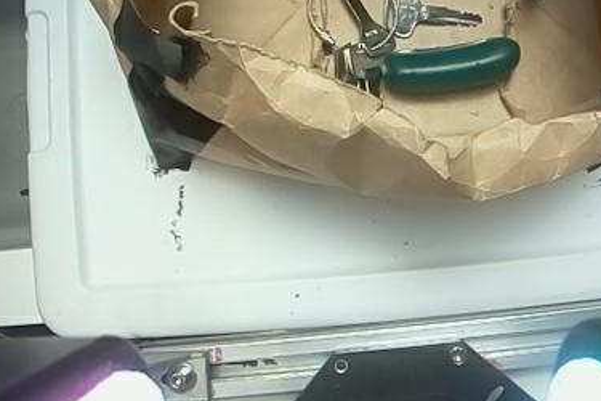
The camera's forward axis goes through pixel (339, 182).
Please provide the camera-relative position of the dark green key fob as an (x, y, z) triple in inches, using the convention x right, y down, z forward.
[2.3, -2.4, 11.0]
